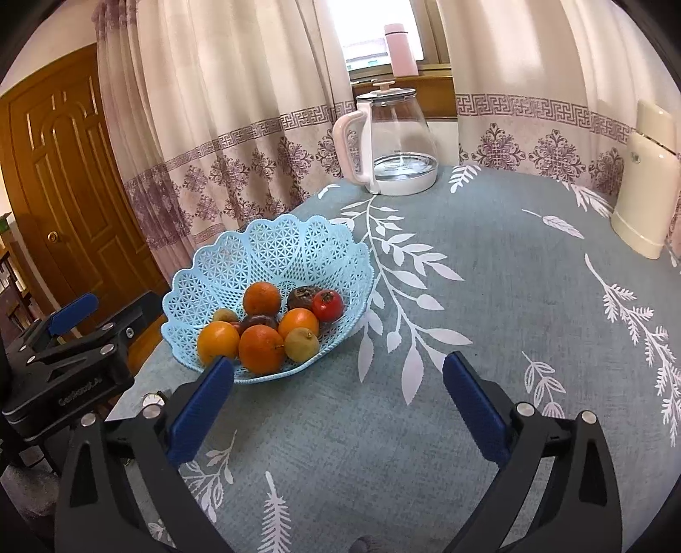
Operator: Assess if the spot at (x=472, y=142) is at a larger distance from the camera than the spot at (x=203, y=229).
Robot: No
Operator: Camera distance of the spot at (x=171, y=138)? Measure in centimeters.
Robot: 86.5 cm
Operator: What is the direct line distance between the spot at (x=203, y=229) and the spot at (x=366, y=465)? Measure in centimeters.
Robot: 127.8 cm
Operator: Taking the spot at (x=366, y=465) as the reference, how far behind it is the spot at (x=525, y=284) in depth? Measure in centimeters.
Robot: 8.4 cm
